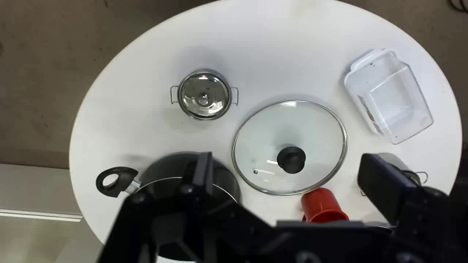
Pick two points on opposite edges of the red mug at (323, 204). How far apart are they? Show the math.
Real size ~ 8.4 cm
Opposite edges: (302, 206), (338, 204)
Apparent size = sqrt((338 - 302)**2 + (206 - 204)**2) = 36 px
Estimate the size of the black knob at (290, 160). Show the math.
Real size ~ 6.3 cm
Opposite edges: (276, 160), (305, 160)
Apparent size = 305 - 276 = 29 px
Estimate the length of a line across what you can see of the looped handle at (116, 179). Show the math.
Real size ~ 5.3 cm
Opposite edges: (106, 169), (126, 189)
Apparent size = sqrt((126 - 106)**2 + (189 - 169)**2) = 28 px
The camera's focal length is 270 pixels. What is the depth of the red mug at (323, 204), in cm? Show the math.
Depth = focal length * real size / apparent size = 270 * 8.4 / 36 = 63.0 cm
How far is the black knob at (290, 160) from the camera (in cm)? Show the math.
Depth = focal length * real size / apparent size = 270 * 6.3 / 29 = 58.7 cm
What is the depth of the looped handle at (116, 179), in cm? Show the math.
Depth = focal length * real size / apparent size = 270 * 5.3 / 28 = 51.1 cm
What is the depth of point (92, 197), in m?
0.667
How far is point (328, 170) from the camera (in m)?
0.632
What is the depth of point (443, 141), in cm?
59.6
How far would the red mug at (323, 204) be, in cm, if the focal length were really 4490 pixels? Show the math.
Depth = focal length * real size / apparent size = 4490 * 8.4 / 36 = 1047.7 cm
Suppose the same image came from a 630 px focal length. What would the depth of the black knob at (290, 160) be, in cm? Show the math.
Depth = focal length * real size / apparent size = 630 * 6.3 / 29 = 136.9 cm
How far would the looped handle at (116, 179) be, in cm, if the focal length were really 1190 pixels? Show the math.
Depth = focal length * real size / apparent size = 1190 * 5.3 / 28 = 225.2 cm
